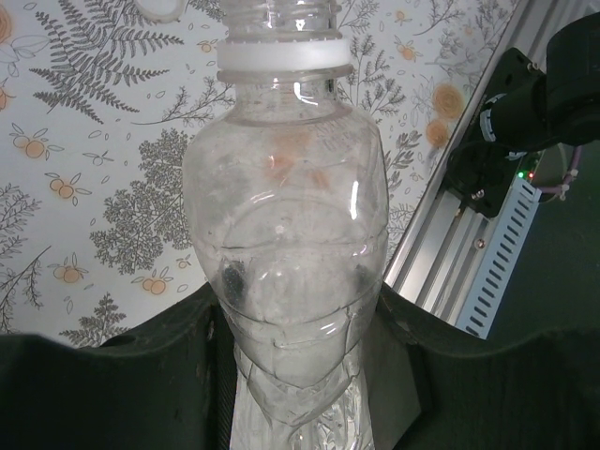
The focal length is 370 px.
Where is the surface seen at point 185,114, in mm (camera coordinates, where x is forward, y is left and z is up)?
(300, 91, 91)

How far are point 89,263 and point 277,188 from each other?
240 mm

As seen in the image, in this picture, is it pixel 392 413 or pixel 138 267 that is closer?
pixel 392 413

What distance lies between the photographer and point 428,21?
1.290 feet

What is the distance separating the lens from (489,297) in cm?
37.4

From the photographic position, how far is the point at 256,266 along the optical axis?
0.260 feet

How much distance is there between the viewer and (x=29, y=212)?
0.26 metres

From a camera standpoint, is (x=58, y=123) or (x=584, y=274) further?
(x=584, y=274)

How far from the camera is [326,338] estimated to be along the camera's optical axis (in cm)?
8.6

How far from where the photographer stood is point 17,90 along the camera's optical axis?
265 mm

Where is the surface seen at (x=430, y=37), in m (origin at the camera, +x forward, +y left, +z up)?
(0.391, -0.144, 0.202)

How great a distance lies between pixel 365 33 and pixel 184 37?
0.18m

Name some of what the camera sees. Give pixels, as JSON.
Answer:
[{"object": "plain clear bottle", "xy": [286, 207]}, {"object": "white ring", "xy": [282, 61]}]

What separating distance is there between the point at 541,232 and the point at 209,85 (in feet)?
1.26

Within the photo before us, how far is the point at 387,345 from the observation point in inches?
3.44

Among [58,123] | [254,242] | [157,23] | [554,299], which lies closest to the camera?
[254,242]

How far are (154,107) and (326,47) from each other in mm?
251

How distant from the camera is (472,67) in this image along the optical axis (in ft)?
1.33
